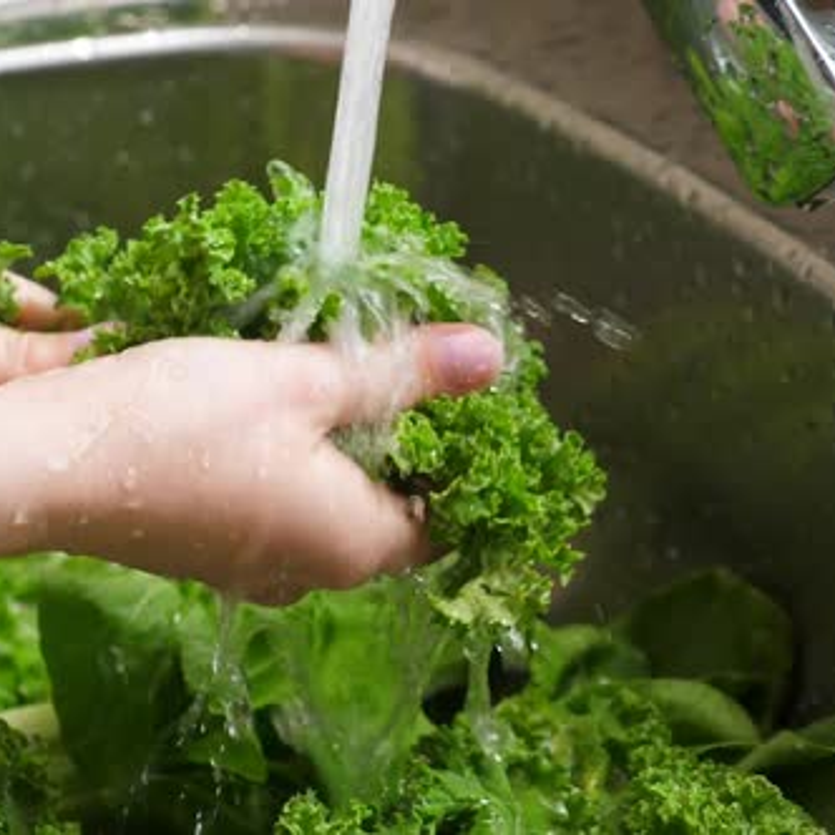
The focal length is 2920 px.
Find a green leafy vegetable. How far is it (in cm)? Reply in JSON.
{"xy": [391, 285], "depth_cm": 96.9}
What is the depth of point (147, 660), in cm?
108.8
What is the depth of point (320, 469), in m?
0.92
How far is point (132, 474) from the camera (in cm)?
89.2
